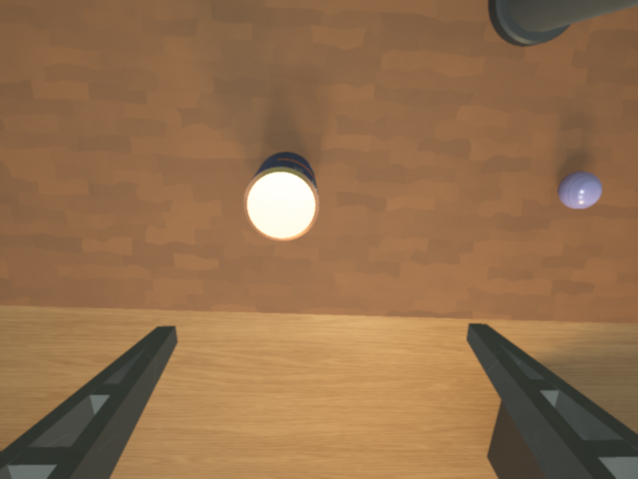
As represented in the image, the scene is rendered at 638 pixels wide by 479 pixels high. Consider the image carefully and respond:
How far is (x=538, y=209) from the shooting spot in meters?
0.480

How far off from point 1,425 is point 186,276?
1826mm

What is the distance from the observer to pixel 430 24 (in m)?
0.410

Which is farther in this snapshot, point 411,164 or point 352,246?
point 352,246

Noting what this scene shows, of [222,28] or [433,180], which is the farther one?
[433,180]

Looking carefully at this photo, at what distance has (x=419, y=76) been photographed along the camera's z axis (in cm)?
42.6

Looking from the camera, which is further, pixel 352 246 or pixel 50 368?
pixel 50 368

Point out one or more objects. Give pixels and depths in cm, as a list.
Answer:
- ball (579, 190): 43.4 cm
- can (282, 198): 33.8 cm

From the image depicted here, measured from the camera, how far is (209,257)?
0.483 meters

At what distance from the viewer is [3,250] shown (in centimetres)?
46.9

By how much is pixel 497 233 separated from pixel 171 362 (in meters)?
1.475

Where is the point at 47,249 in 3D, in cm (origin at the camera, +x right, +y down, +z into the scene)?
(-32.4, 1.3, 47.1)

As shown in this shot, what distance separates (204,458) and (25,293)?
62.46 inches

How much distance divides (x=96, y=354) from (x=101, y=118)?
4.763ft

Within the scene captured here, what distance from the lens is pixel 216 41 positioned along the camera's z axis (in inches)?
16.01

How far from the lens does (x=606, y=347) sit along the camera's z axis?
1.670 m

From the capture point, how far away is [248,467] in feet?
5.913

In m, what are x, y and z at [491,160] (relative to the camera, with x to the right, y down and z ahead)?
(0.201, -0.092, 0.458)
